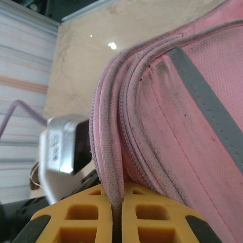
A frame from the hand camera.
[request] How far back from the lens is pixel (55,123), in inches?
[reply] Roughly 6.0 in.
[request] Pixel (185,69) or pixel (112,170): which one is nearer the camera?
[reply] Pixel (112,170).
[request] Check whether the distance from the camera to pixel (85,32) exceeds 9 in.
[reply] Yes.
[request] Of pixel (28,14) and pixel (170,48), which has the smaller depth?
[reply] Pixel (170,48).
